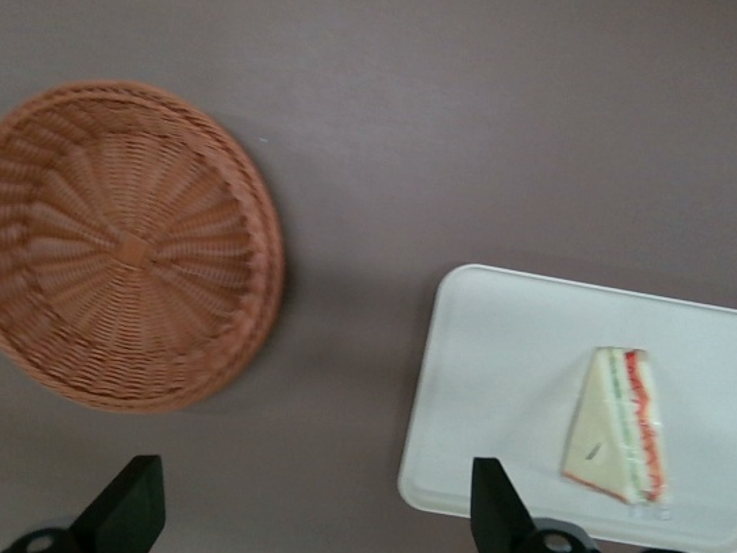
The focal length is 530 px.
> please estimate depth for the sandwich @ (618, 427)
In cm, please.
Roughly 47.5 cm from the viewpoint.
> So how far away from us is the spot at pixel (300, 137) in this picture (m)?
Roughly 0.490 m.
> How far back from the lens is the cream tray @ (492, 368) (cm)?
Close to 52.5 cm.
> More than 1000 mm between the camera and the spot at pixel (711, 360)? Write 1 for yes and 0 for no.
0
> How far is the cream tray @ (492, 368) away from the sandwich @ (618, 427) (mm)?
My estimate is 124 mm.
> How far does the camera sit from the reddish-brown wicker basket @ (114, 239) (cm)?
About 49.4 cm.
